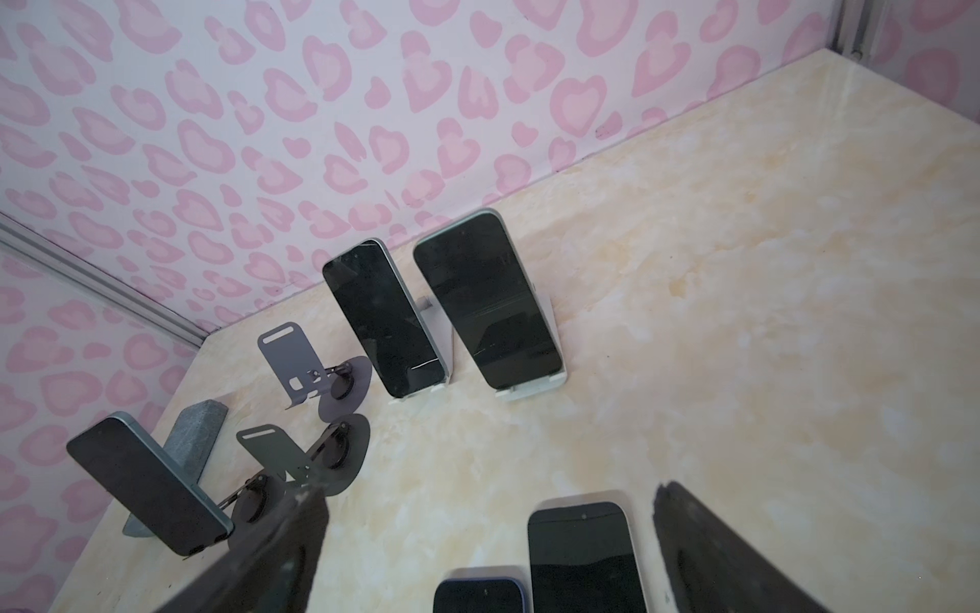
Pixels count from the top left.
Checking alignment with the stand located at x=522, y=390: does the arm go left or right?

Right.

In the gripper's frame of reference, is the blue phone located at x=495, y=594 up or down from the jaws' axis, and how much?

7.1 inches down.

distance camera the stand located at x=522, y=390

Roughly 12.2 inches.

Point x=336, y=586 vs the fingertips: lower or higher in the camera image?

Lower.

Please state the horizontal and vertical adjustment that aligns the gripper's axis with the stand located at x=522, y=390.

1.2 inches right / 4.4 inches down.

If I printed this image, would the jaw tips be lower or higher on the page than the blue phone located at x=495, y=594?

Higher.

